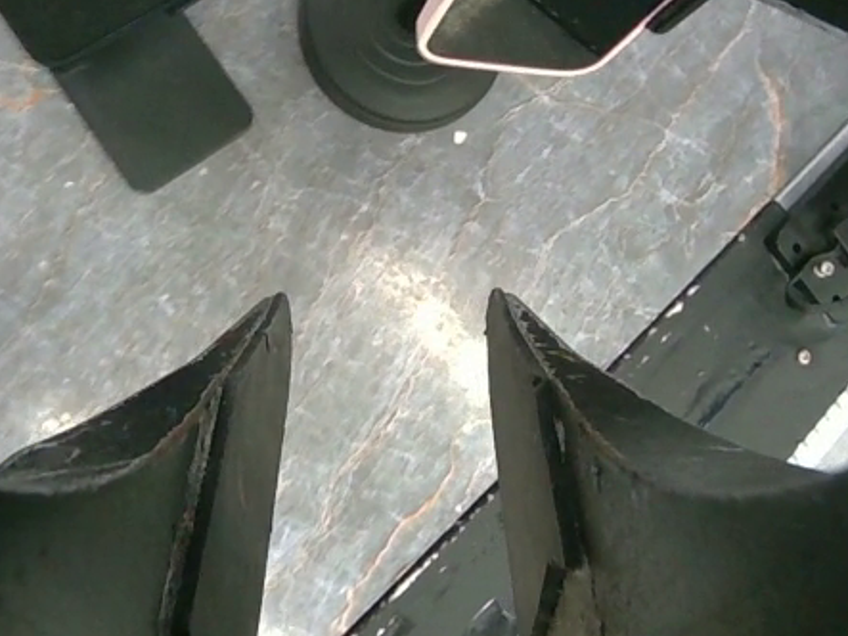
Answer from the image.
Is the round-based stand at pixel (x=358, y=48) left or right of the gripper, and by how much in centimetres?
1.8 cm left
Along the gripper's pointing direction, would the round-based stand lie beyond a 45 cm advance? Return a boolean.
false
